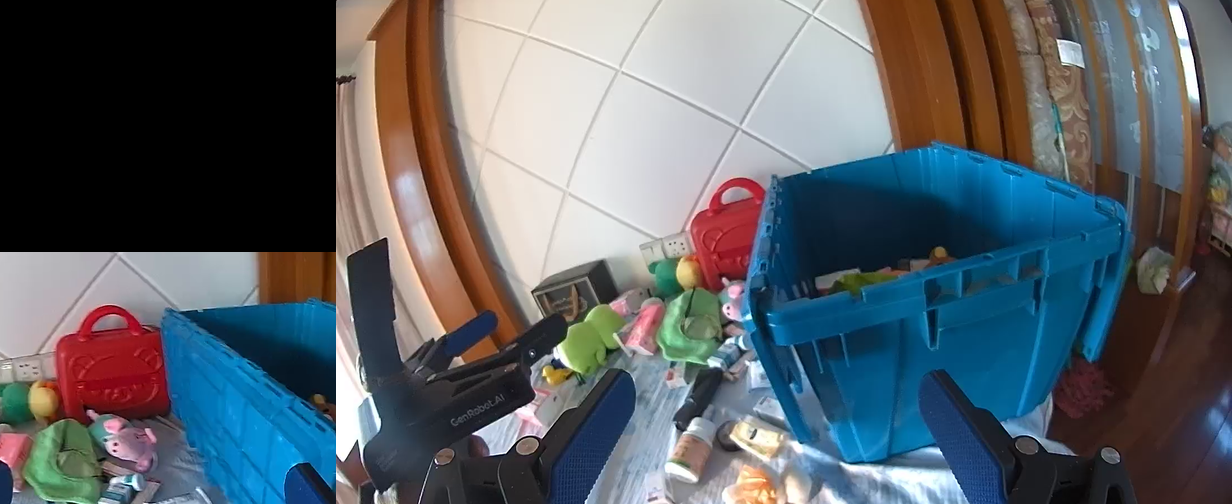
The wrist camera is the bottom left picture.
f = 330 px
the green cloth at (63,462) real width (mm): 153
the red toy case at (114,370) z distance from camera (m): 0.808
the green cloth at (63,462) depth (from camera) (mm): 626
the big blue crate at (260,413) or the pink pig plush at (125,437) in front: big blue crate
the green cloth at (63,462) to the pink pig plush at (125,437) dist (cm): 13.3
